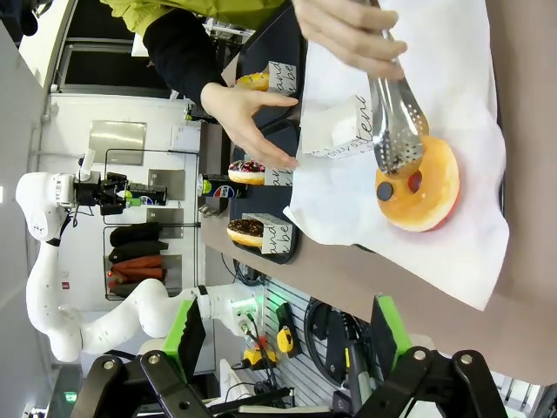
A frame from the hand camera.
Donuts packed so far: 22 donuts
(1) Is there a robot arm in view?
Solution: Yes, a white robot arm is in view.
(2) What depth would a depth sensor at the camera report for the donut near (421, 187)? Use cm.
Solution: 27 cm
(3) Tell me how far into the scene the spot at (119, 62) sits, measured from the camera. Use cm.
Solution: 315 cm
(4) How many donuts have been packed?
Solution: 22 donuts
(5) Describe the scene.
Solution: A person uses metal tongs near a glazed donut on white paper, with a paper sleeve beside it. Other donuts in printed sleeves sit on dark trays along the table. A white robot arm and some hanging jackets are visible in the background, and the picture is turned sideways.
(6) Please tell me whether the spot at (244, 392) or the spot at (92, 111) is farther from the camera.
Solution: the spot at (92, 111)
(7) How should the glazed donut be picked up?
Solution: Grip it gently by its sides so the soft dough isn't crushed and the glaze isn't smeared.
